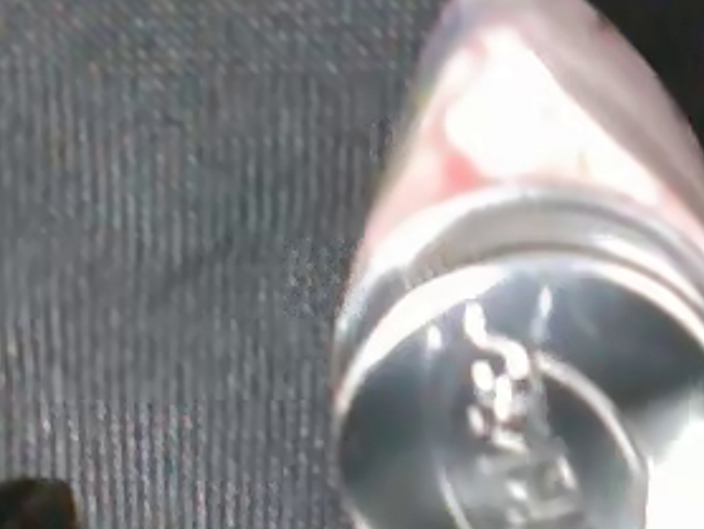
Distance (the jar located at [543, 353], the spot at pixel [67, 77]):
10.3 cm.
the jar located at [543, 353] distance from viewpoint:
11.3 cm.
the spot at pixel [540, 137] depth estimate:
13.0 cm.
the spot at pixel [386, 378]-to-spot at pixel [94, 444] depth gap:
10.0 cm.
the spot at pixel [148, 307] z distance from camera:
20.8 cm.
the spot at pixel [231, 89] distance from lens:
19.6 cm.
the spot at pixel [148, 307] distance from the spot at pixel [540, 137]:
9.1 cm.
